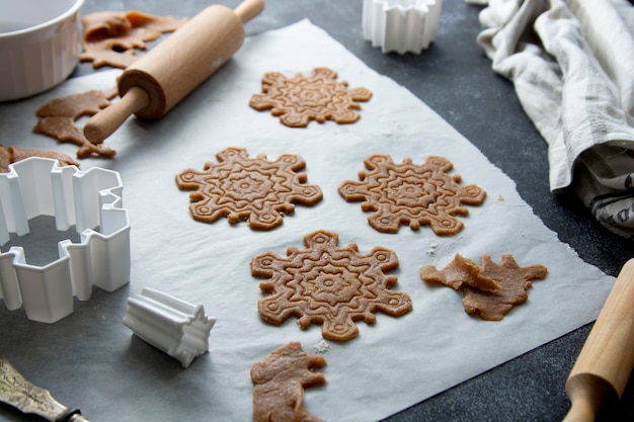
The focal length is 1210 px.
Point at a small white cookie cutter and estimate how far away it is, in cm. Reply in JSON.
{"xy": [169, 324], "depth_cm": 63.7}
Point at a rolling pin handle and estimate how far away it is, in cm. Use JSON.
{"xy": [115, 114], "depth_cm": 80.1}
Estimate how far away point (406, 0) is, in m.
0.94
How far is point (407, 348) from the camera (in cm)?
66.3
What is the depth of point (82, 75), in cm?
89.2
